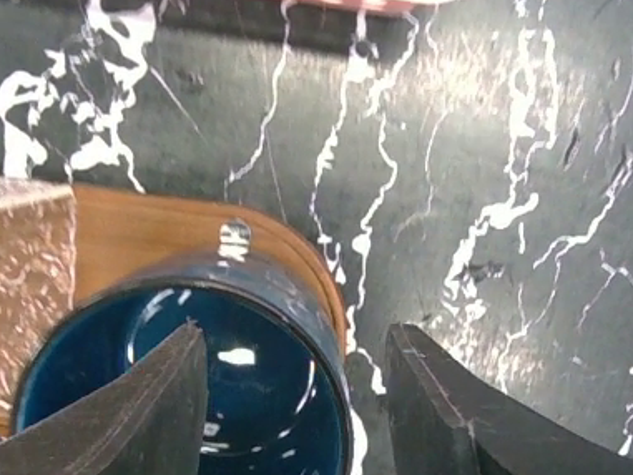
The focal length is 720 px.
Give the 3D distance separating pixel [397, 180] and pixel [132, 113]. About 108 millimeters.
For this image, determine the depth of pixel [168, 35]. Approximately 280 millimeters.
depth from camera for pixel [555, 467] Depth: 73 millimeters.
Is pixel [14, 228] located more distant from the camera compared to pixel [397, 336]? yes
How far from the camera would you say pixel [132, 113] is? I'd estimate 284 millimeters.
